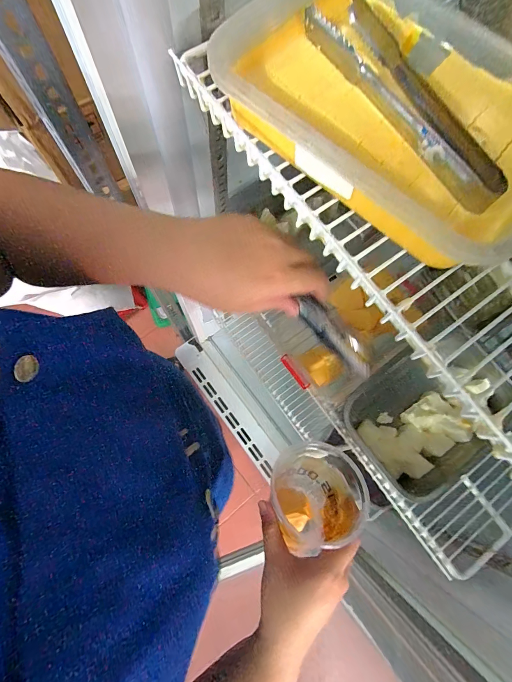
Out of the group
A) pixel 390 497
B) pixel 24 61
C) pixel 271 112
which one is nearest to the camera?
pixel 271 112

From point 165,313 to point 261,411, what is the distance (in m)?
0.547

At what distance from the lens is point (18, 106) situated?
411 mm

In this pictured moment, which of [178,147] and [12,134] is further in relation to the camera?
[12,134]

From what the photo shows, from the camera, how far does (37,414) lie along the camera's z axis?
0.860 ft

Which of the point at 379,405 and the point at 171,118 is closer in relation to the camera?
the point at 171,118

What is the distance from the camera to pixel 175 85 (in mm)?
298

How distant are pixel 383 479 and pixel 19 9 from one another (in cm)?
60.8

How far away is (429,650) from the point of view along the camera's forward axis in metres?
0.388

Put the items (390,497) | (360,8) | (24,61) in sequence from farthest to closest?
(390,497), (24,61), (360,8)

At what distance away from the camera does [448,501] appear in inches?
17.40

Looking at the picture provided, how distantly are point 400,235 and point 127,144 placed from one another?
0.264 m

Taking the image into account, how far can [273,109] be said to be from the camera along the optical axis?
194 mm

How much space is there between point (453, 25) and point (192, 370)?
3.004ft

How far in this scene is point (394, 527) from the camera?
642 millimetres

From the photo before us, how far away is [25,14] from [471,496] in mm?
704

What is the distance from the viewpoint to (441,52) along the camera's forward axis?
0.243 m

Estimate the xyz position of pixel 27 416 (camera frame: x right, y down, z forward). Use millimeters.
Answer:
(-192, 64, 260)

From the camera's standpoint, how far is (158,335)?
4.154ft

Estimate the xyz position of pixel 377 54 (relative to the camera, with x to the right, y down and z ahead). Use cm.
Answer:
(8.7, -20.6, 23.6)

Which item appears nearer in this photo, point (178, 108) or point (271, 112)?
point (271, 112)

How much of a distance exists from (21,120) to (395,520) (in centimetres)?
93.2

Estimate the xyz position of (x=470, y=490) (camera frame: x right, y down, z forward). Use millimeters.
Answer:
(296, 208, 444)
